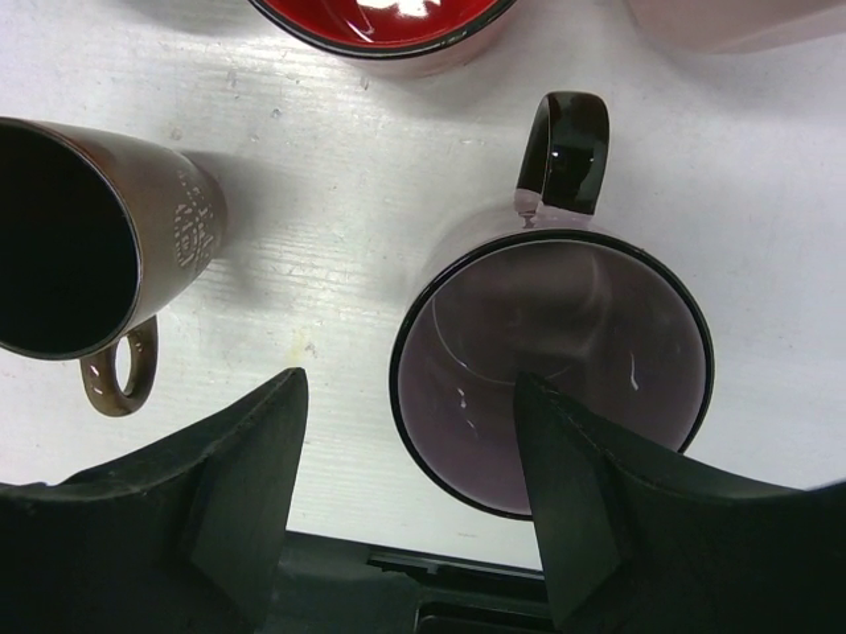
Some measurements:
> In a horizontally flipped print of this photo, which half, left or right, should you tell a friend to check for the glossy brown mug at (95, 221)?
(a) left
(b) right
(b)
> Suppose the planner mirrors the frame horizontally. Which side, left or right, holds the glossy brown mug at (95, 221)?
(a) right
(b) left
(a)
